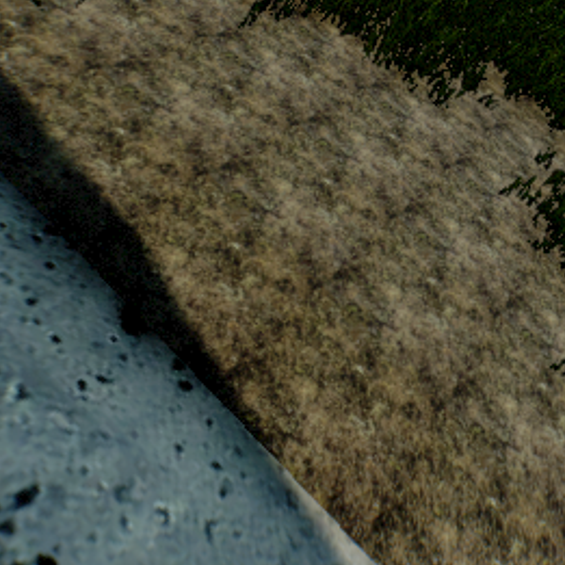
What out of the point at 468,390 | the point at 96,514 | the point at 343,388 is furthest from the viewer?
the point at 468,390

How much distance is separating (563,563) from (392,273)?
1871 mm

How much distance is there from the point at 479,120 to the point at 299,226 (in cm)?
279

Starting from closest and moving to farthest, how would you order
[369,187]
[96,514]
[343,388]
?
[96,514] → [343,388] → [369,187]

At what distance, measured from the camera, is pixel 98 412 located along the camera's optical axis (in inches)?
125

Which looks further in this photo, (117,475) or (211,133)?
(211,133)

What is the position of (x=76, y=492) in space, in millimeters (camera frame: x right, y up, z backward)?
(-710, -711, -2902)

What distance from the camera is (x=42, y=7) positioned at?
4.60 meters

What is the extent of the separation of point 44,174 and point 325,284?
1689mm

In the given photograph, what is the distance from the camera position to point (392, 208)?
5.00m

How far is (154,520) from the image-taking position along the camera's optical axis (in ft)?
9.87

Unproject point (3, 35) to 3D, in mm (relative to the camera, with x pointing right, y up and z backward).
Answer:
(-1684, 1526, -4323)

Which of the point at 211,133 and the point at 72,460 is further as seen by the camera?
the point at 211,133

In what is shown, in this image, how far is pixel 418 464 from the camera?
3.91 metres

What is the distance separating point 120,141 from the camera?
4.26 meters

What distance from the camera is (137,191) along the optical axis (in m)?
4.11

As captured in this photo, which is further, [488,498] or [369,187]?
[369,187]

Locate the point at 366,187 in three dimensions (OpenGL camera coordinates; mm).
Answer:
(620, 705, -5011)

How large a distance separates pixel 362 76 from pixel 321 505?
3637mm

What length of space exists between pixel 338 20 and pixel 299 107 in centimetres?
157

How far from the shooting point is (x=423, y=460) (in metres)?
3.94

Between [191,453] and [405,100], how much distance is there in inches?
149

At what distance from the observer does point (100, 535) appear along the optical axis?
2848 mm
